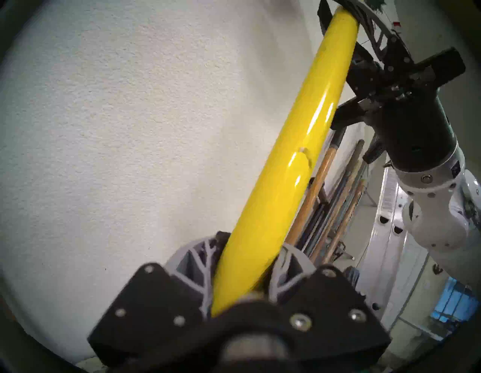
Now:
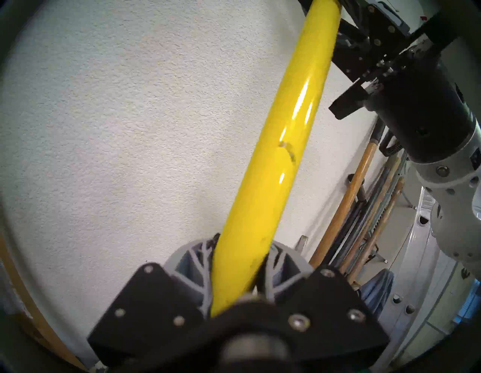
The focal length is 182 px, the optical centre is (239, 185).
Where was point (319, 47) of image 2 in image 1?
moved
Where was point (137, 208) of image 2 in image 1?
[93, 216]
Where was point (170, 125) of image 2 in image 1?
[125, 132]
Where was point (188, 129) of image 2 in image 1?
[144, 135]
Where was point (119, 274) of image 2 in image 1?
[80, 282]
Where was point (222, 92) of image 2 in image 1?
[179, 100]
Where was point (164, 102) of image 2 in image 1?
[118, 109]
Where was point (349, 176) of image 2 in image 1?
[311, 179]
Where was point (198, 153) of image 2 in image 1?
[155, 159]
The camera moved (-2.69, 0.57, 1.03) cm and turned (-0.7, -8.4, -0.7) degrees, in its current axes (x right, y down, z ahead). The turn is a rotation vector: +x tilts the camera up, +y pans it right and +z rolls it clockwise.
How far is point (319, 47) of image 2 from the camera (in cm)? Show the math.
In image 1: it moved, so can't triangulate
Depth by eye ≈ 10.7 cm
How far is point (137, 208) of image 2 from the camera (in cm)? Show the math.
In image 1: (93, 216)
Lens distortion: too large to triangulate
Depth by eye ≈ 27.8 cm
